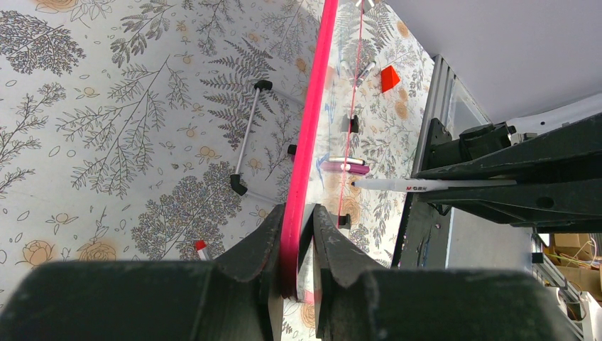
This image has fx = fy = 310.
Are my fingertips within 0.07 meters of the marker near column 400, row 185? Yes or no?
No.
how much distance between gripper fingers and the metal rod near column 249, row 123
0.246 meters.
